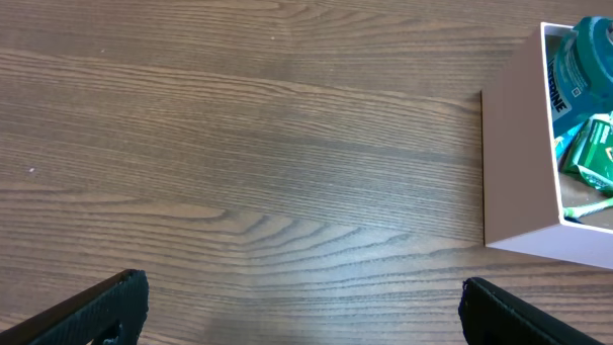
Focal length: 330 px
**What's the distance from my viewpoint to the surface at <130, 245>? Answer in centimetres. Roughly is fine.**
31 cm.

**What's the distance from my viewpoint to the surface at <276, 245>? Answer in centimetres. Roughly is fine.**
32 cm.

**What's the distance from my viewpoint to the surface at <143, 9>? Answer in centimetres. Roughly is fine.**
42 cm.

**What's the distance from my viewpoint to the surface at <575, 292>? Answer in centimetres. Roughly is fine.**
31 cm.

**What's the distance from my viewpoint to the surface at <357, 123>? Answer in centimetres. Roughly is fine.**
37 cm.

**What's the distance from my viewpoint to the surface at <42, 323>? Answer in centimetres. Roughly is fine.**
6 cm.

